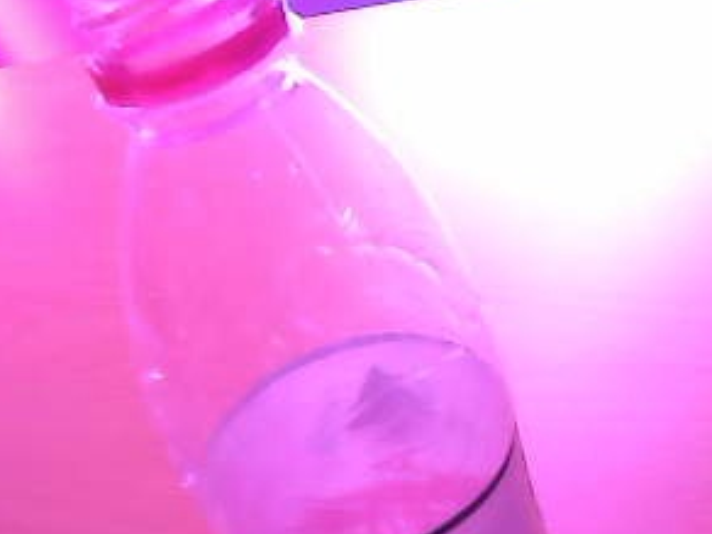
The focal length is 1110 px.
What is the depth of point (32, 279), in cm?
63.3
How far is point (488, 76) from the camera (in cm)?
64.1
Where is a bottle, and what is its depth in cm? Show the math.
Location: (320, 371)
Opposite edges: (196, 496), (493, 354)
Size in the image = √((493 - 196)² + (496 - 354)²) = 329 px
True size ≈ 5.8 cm
Depth = focal length · true size / size in the image = 1110 · 5.8 / 329 = 19.6 cm
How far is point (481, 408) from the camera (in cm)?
19.1
